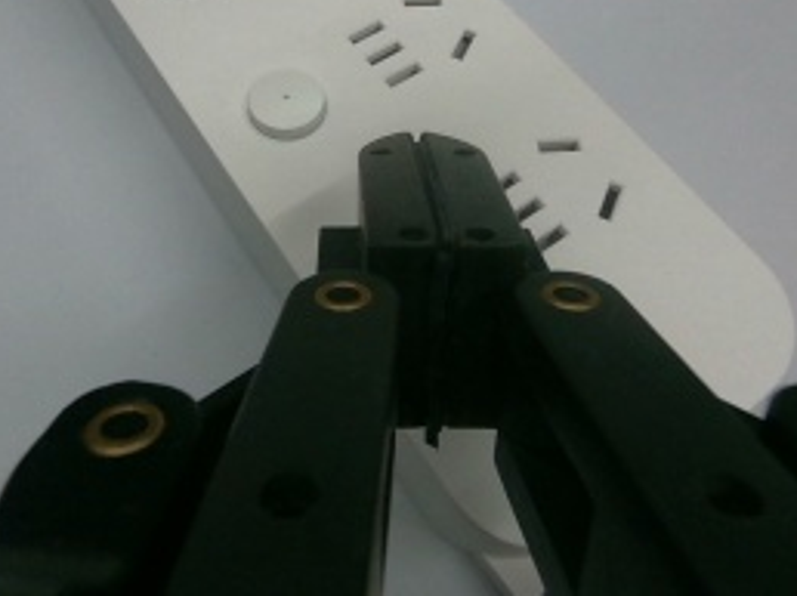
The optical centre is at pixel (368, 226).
<question>Please provide the camera-relative position of the power strip as an (x, y, z) triple in centimeters, using the convention x right, y down, z forward.</question>
<answer>(-1.2, -4.0, 13.4)</answer>
<question>pos of the round button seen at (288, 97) relative to cam, x right, y down, z forward, in centimeters</question>
<answer>(-1.5, -2.4, 12.4)</answer>
